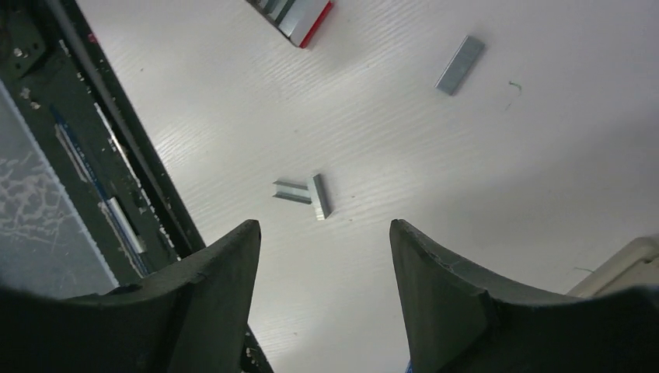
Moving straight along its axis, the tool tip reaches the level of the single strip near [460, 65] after 11.8 cm.
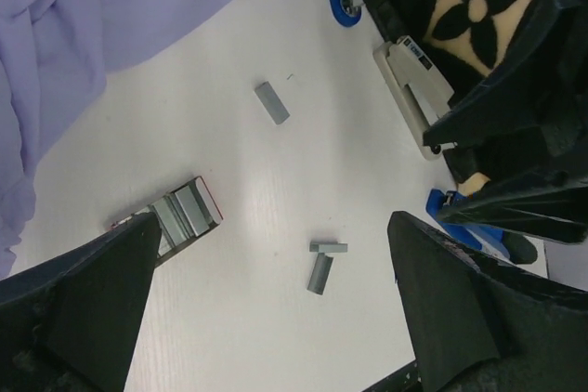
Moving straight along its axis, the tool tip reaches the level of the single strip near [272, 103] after 18.3 cm.
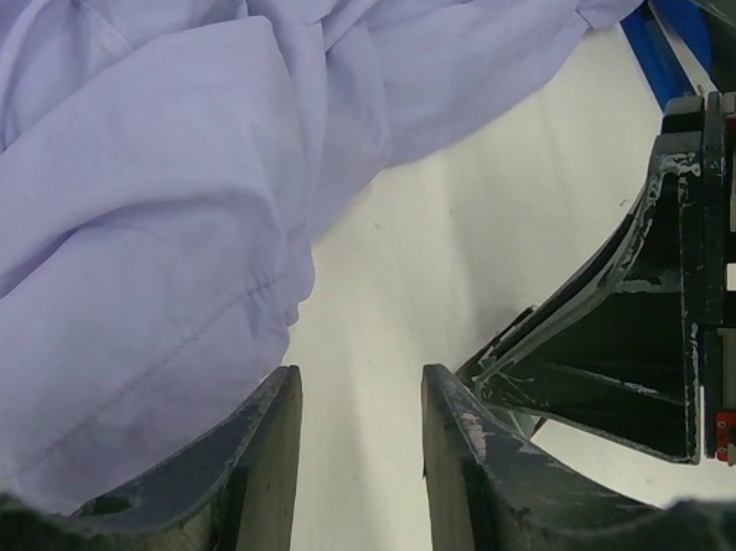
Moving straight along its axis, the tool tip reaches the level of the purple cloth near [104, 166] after 4.9 cm.
